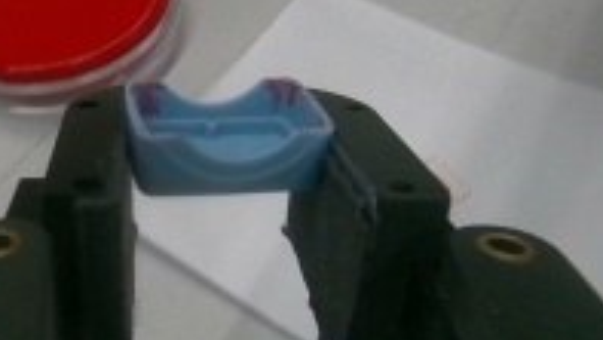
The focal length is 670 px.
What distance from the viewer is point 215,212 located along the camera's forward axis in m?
0.170

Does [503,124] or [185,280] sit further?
[503,124]

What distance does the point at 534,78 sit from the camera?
0.675 feet

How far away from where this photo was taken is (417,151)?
18.7 centimetres

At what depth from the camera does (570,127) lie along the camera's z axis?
196mm

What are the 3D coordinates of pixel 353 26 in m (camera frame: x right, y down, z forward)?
(0.014, -0.044, 0.212)

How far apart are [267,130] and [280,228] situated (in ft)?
0.295

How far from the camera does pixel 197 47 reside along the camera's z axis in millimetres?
203

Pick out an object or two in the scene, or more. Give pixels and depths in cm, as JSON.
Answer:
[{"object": "small light-blue plastic cap", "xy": [228, 136], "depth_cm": 7.9}]

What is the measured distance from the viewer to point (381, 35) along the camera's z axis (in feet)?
0.692

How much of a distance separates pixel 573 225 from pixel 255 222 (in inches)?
3.07

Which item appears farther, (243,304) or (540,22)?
(540,22)

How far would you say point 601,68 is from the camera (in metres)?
0.210

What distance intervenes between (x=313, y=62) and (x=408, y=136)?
0.036 meters

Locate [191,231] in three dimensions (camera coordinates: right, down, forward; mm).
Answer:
(-28, 15, 166)

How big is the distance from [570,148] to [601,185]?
0.041ft

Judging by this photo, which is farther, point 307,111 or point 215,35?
point 215,35

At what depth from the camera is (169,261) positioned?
0.162m
